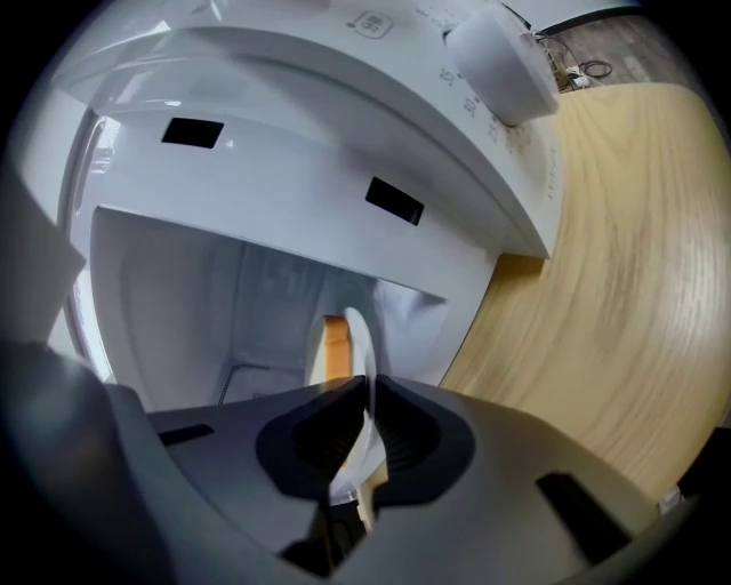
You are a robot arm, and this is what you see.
Is pixel (314, 168) more than 3.2 cm from where the picture was taken? Yes or no? Answer: yes
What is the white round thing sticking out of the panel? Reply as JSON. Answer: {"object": "dial knob"}
Taking 10 cm as the threshold, is pixel (380, 209) beyond it from the camera? Yes or no? Answer: no
What's the z-distance of pixel (290, 165) from the camera? In cm, please. Digits only. Answer: 4.6
In this image, which is closer: pixel (382, 271) or the microwave @ (287, 183)? Answer: microwave @ (287, 183)
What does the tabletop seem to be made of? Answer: It seems to be made of light-coloured wood or a wood-look laminate.
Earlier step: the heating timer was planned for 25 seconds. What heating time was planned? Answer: 25 seconds
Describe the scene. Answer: A gripper with black fingertips holds a white, plate-like item carrying something orange. It is in front of an open white appliance with a dial on its panel. The appliance stands on a light wood-grain tabletop.
